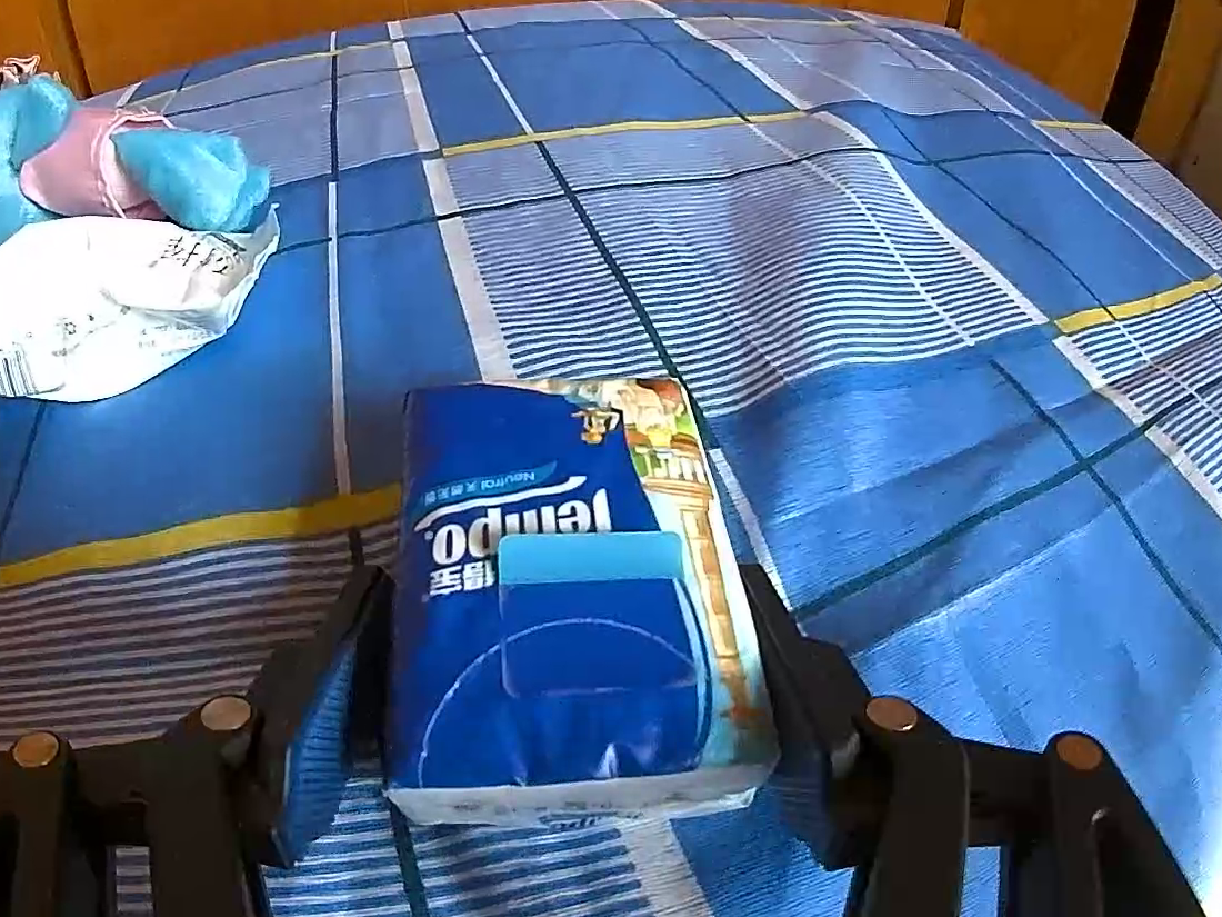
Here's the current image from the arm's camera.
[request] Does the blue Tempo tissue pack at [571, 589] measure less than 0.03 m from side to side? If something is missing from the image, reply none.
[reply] no
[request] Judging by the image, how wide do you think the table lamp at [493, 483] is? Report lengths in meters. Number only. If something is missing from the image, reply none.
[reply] none
